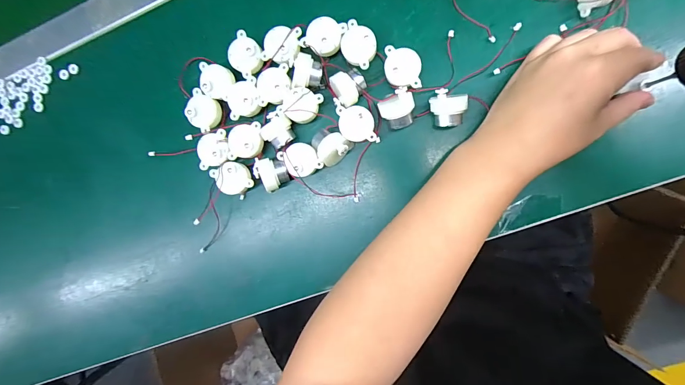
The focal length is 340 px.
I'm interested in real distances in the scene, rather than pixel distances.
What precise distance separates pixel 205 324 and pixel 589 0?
1.577 ft

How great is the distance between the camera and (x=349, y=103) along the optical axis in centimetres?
32.0

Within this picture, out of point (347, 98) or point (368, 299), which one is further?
point (347, 98)

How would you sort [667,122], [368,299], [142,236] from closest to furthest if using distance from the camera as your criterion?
[368,299] → [667,122] → [142,236]

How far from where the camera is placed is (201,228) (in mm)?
354

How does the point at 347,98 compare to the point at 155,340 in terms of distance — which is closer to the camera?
the point at 347,98

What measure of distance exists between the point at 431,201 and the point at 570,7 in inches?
8.43

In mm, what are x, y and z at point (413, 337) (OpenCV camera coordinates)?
(59, 121, 282)

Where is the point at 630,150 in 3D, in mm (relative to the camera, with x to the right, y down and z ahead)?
(262, -38, 308)

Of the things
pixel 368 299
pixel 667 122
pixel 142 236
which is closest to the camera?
pixel 368 299

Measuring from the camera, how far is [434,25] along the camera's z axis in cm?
32.1

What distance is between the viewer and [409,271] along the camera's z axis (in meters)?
0.265

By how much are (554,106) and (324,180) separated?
20.6 cm

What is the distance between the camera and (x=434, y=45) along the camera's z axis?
0.321 m

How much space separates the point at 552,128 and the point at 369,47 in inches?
6.51

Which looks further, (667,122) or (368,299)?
(667,122)

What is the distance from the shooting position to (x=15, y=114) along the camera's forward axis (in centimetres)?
38.1

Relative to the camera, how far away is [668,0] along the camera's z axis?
29.0 cm

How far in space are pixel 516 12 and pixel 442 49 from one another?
0.230ft

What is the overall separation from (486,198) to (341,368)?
0.172 m

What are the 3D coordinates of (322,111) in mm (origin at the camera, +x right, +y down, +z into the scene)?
(-20, -79, 329)

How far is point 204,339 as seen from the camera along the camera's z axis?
3.000 ft

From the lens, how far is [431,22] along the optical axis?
0.321m
